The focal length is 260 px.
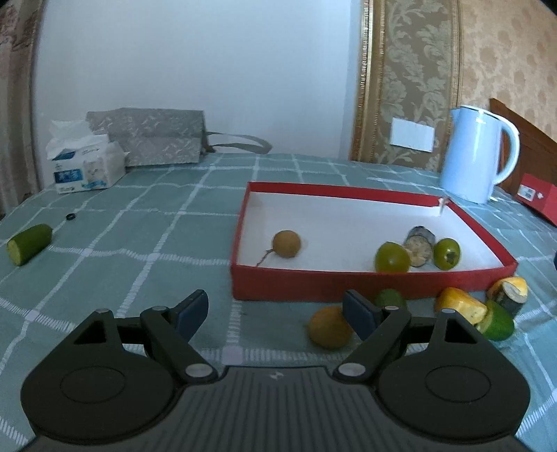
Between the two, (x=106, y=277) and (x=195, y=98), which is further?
(x=195, y=98)

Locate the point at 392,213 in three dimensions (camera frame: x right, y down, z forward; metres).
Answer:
(0.170, -0.028, 0.360)

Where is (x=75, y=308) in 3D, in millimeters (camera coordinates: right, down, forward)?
(-166, 63, 160)

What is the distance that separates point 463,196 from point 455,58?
0.559m

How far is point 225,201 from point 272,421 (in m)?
0.345

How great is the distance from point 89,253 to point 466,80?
3.931 feet

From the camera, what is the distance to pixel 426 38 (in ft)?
1.871

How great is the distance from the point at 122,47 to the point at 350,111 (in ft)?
2.616

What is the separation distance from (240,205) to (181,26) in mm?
706

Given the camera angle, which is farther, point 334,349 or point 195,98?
point 195,98

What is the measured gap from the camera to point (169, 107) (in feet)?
2.362

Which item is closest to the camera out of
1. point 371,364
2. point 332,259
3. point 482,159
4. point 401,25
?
point 371,364

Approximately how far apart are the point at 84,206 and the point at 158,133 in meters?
0.237

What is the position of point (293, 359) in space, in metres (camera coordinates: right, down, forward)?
(0.010, 0.081, 0.151)

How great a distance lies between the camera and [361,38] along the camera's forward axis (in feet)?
1.895

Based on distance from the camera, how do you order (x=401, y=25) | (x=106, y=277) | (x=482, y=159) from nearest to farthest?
(x=106, y=277) < (x=482, y=159) < (x=401, y=25)

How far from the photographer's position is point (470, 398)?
39 mm

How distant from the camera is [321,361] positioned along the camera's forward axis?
0.151m

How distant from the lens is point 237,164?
1.781ft

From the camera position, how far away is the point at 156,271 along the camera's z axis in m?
0.218

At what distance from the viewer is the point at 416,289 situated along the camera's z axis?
0.195 metres

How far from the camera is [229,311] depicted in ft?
0.612
